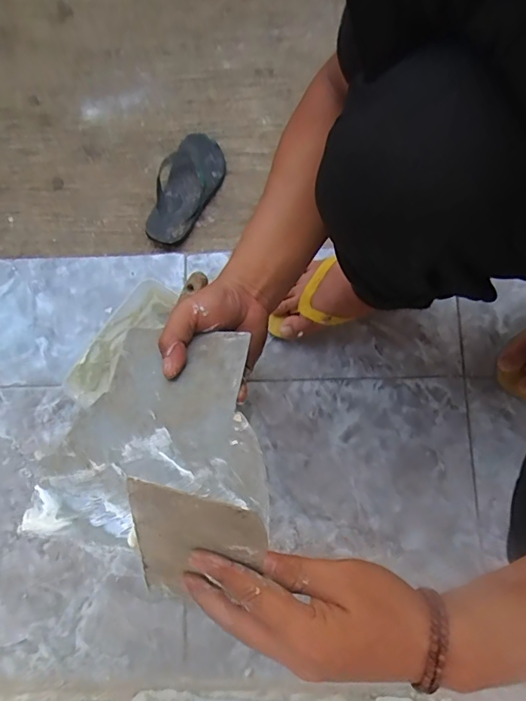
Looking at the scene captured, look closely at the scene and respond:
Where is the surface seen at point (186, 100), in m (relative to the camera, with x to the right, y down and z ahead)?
(-0.137, -0.441, 0.844)

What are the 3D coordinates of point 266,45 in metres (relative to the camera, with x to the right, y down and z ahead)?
(0.005, -0.552, 0.876)

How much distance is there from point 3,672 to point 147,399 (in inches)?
19.34

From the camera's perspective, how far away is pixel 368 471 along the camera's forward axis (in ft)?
2.103

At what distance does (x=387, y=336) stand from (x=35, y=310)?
0.522 metres

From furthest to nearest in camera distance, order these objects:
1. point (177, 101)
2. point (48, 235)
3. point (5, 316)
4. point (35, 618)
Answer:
1. point (177, 101)
2. point (48, 235)
3. point (5, 316)
4. point (35, 618)

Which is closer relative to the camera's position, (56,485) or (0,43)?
(56,485)

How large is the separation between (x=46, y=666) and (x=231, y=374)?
1.671 feet

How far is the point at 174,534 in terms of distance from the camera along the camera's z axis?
10.96 inches

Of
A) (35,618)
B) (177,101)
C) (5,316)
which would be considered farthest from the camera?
(177,101)

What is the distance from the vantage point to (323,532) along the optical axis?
61.5 cm

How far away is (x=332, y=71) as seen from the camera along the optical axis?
432mm

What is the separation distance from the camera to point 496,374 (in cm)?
66.5

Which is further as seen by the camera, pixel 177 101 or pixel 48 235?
pixel 177 101

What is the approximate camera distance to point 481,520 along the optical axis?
24.78 inches

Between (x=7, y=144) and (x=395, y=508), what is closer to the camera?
(x=395, y=508)

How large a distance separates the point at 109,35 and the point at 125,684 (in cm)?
103.6

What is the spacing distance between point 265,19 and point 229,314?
75.1 cm

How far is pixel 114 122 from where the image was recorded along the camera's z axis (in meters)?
0.827

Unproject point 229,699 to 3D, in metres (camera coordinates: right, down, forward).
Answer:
(-0.040, 0.423, 0.536)

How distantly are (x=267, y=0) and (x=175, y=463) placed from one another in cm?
91.7

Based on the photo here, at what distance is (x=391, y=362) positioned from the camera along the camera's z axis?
0.681m

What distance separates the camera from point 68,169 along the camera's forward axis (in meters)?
0.792
